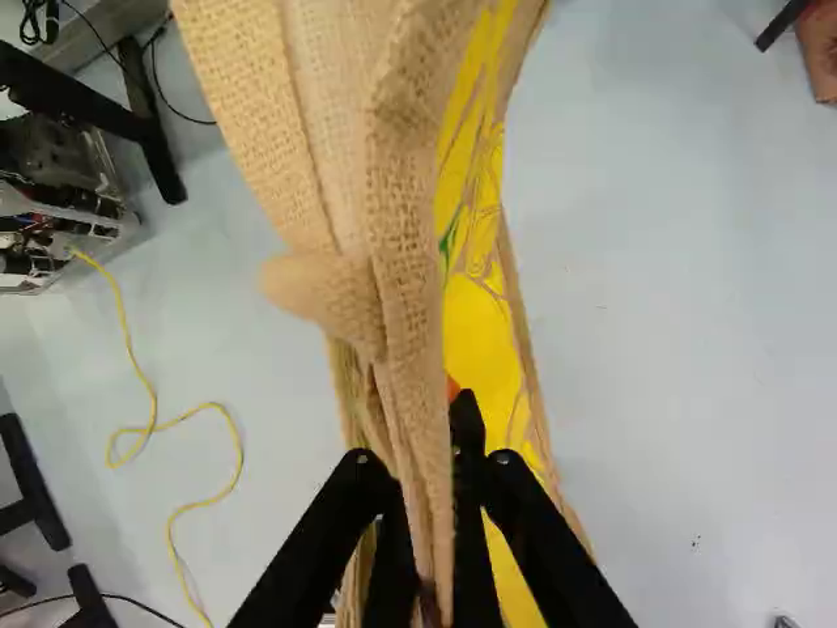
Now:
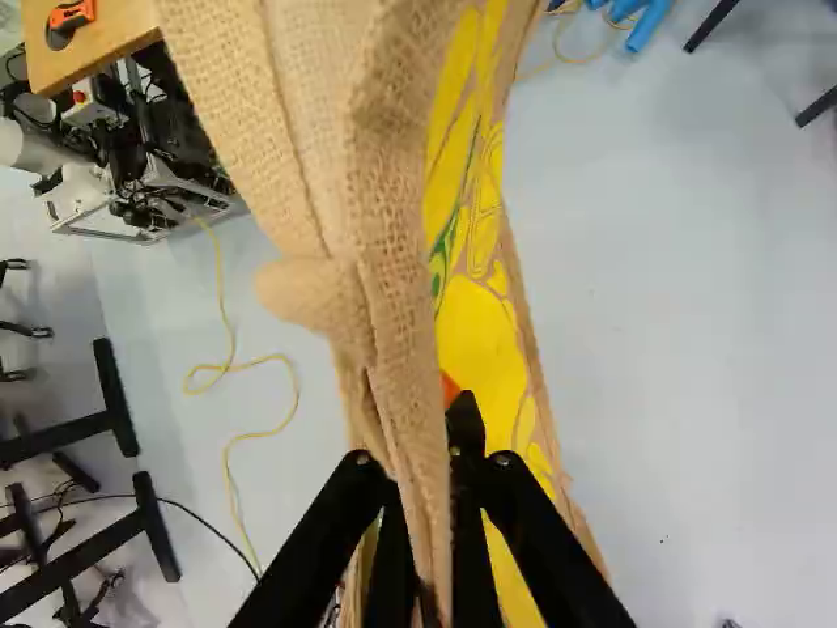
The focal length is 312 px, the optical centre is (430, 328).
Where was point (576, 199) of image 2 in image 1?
[530, 165]
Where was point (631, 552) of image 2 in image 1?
[661, 563]
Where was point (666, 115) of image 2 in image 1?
[614, 57]
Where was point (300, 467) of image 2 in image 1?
[259, 534]
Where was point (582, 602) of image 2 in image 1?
on the gripper
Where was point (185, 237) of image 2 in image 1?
[78, 279]
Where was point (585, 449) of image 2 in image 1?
[590, 453]
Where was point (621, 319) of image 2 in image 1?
[605, 296]
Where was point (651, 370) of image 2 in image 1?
[649, 349]
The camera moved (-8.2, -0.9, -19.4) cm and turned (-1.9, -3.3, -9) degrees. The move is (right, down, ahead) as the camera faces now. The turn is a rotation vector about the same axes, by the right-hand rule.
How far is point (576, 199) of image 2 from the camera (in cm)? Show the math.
Match in image 1: (530, 165)
Lens distortion: small
Corrected for the turn = (530, 165) rotated by (1.9, 3.3, 9) degrees = (578, 168)
Shift in y = 168 - 199 = -31 px
Pixels from centre = 168 - 328 = -160 px
Depth = (focal length * move down - pixels from centre * move ahead) / shift = (312 * (-0.9) - (-160) * (-19.4)) / (-31) = (-280.8 - 3104) / (-31) = -3384.8 / (-31) = 109.2 cm
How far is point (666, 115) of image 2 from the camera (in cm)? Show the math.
Match in image 1: (614, 57)
Lens distortion: too large to triangulate
Depth ~ 101.1 cm
